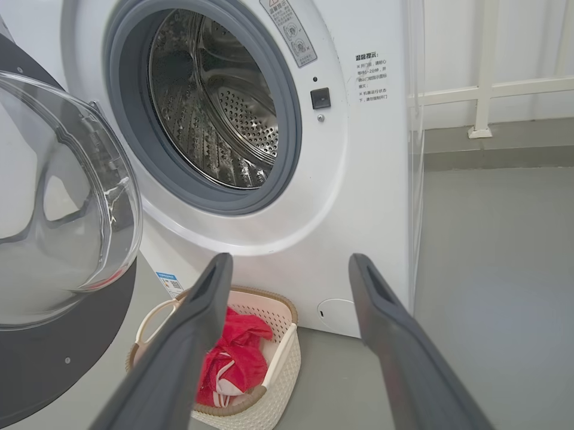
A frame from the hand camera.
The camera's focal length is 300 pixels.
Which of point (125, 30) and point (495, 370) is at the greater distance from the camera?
Point (495, 370).
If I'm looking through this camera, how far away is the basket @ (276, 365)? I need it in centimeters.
40.4 cm.
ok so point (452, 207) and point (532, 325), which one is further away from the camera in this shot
Point (452, 207).
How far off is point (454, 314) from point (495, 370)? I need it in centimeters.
11.7 cm.
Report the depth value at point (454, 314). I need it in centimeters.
56.8 cm.
